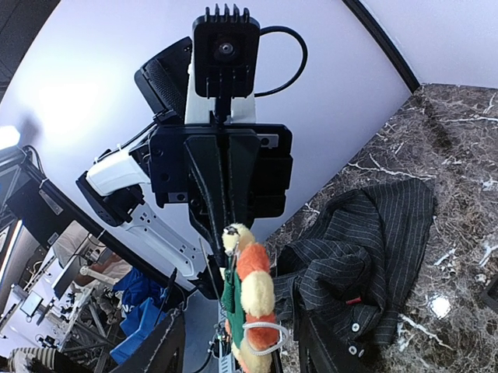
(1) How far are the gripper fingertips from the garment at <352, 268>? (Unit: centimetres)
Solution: approximately 26.0 centimeters
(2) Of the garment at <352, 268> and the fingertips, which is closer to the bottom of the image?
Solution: the fingertips
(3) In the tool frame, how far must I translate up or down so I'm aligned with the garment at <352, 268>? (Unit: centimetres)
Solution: 13.8 centimeters down
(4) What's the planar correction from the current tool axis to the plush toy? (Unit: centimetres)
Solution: 0.2 centimeters right, then 1.2 centimeters up
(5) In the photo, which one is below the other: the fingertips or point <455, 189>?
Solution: the fingertips
